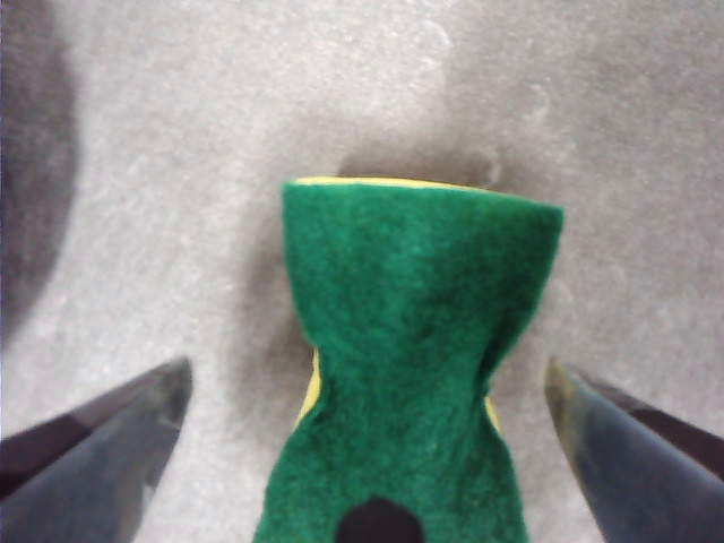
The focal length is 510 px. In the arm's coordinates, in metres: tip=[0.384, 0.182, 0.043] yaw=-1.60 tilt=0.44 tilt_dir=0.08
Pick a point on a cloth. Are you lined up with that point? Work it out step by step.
Cloth: at (413, 338)
Where the gripper would land: (375, 392)
Error right in the picture: about 0.010 m
Error up in the picture: about 0.013 m
Picture right, in the arm's axes = (cos(yaw), sin(yaw)) = (cos(-1.60), sin(-1.60)) = (-0.029, -1.000)
Picture up, in the arm's axes = (-sin(yaw), cos(yaw)) = (1.000, -0.029)
Move = error right * picture right + error up * picture up = 0.010 * (-0.029, -1.000) + 0.013 * (1.000, -0.029) = (0.013, -0.010) m
Target = tip + move = (0.384, 0.182) + (0.013, -0.010) = (0.397, 0.172) m
Length of the move = sqrt(0.013^2 + (-0.010)^2) = 0.016 m
Lined up (within 0.02 m)? 0.016 < 0.02, so yes
